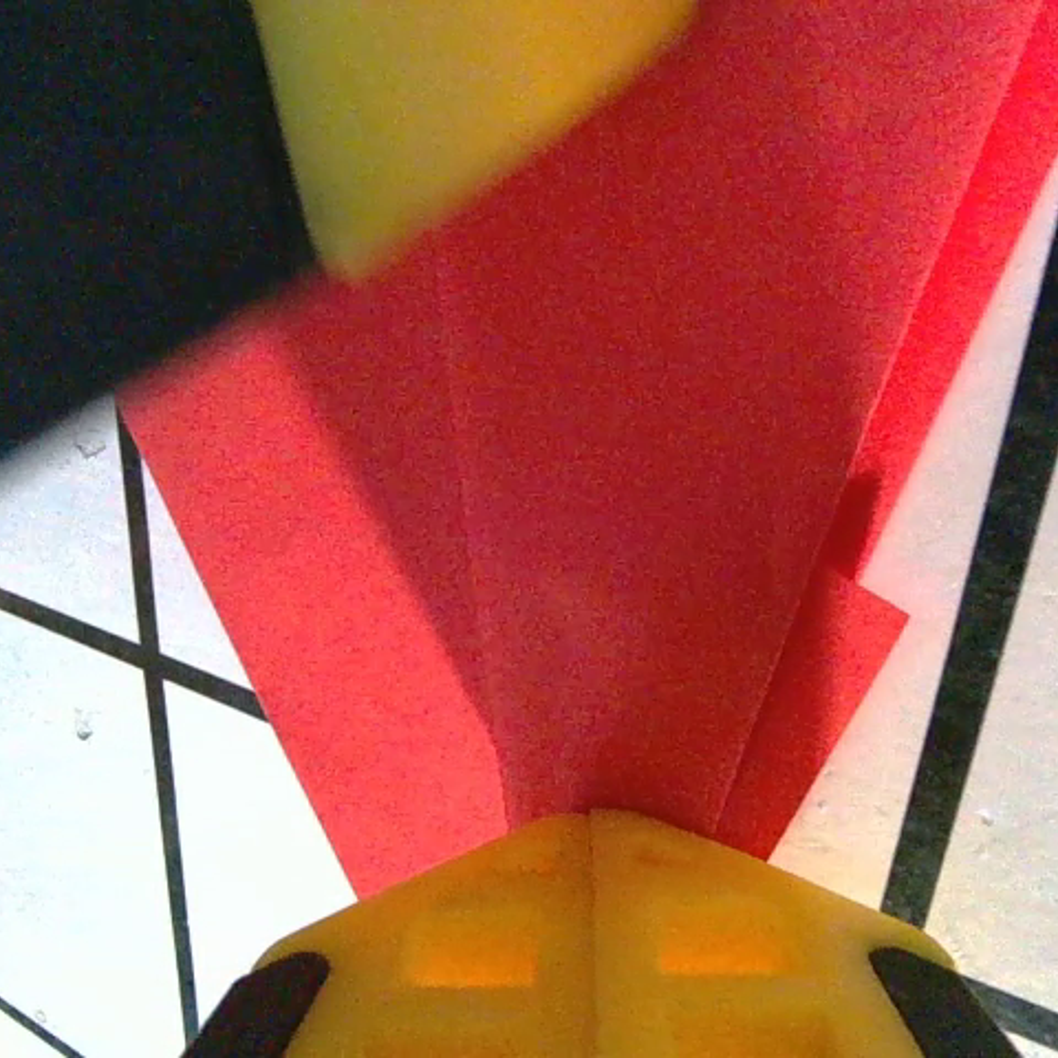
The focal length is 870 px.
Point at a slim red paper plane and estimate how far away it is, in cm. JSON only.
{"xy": [501, 494], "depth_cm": 8.1}
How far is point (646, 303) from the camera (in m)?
0.069
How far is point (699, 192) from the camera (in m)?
0.064
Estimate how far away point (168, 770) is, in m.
0.127
